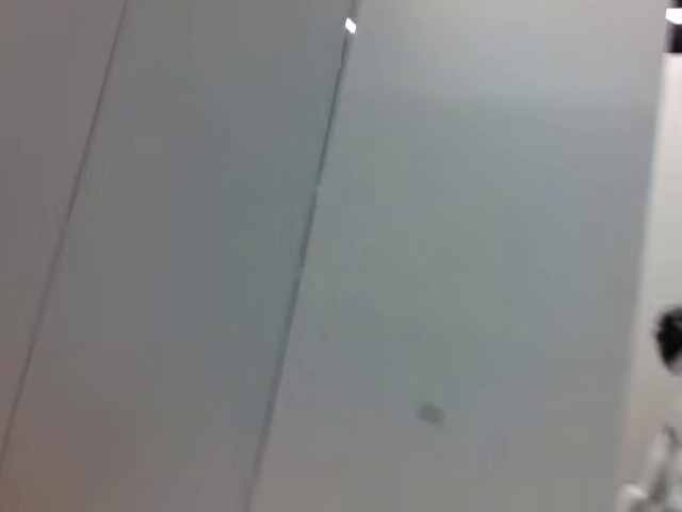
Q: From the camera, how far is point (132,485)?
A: 0.577m
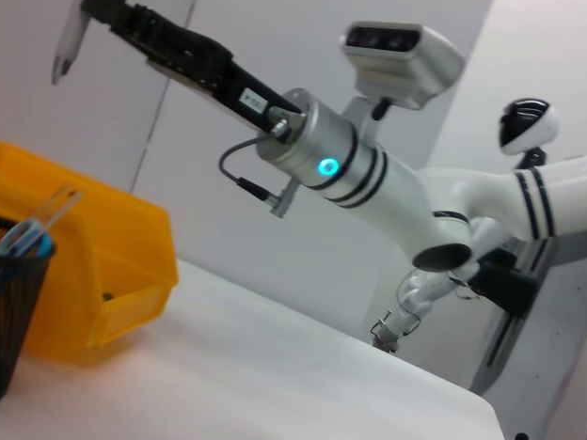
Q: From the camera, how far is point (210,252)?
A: 0.866m
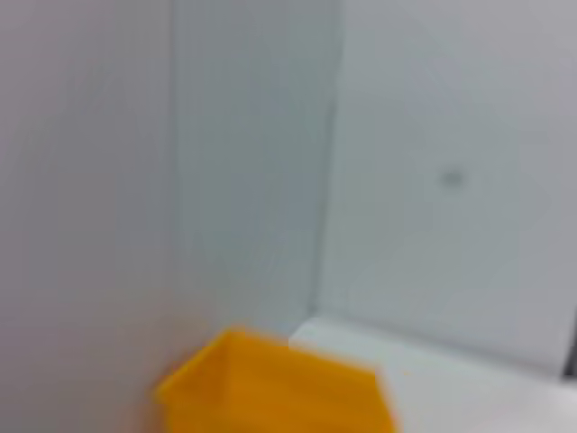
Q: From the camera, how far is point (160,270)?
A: 0.532m
